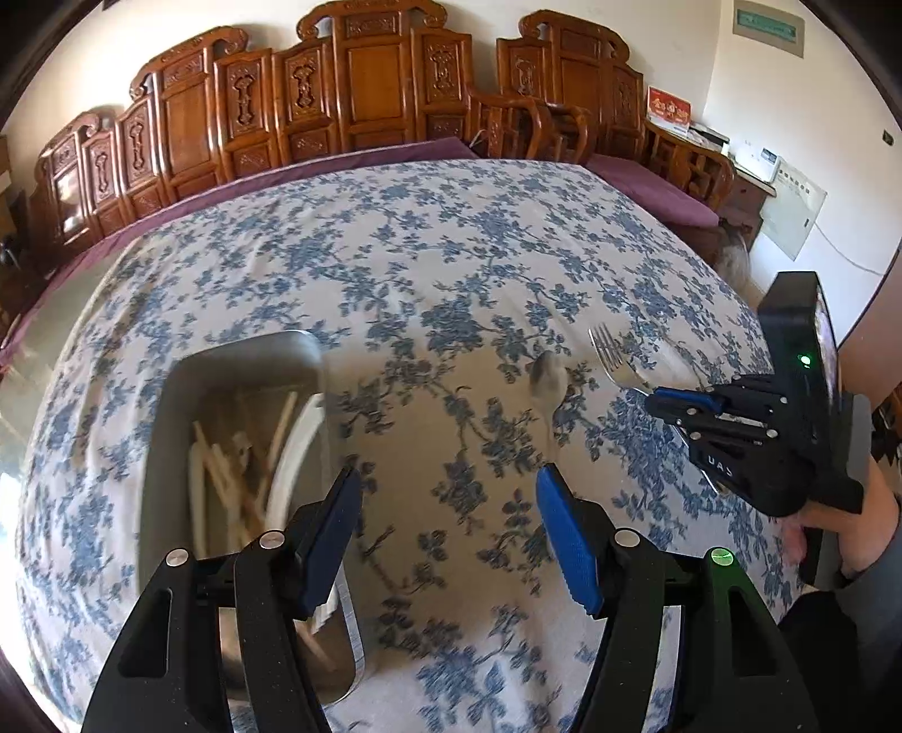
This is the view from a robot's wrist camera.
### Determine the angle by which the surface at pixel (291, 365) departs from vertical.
5°

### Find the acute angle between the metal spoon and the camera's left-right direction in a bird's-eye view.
82°

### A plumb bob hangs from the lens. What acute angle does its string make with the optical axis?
40°

